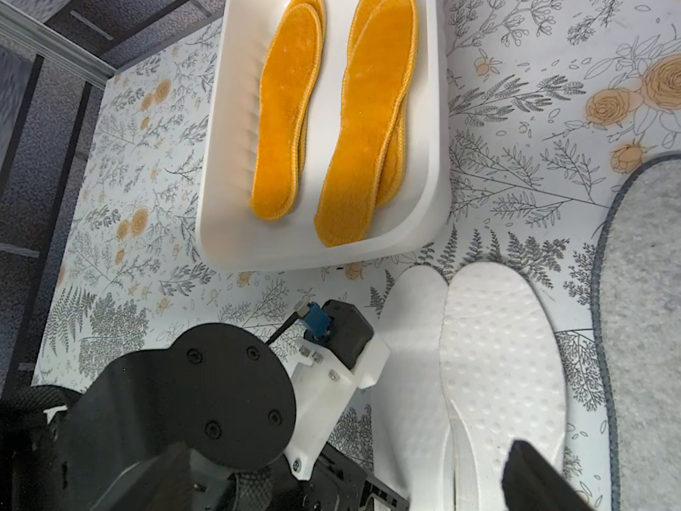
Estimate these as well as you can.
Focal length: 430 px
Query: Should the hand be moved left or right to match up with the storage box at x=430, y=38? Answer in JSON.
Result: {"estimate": "right"}
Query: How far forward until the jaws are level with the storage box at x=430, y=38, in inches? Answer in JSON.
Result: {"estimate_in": 10.7}
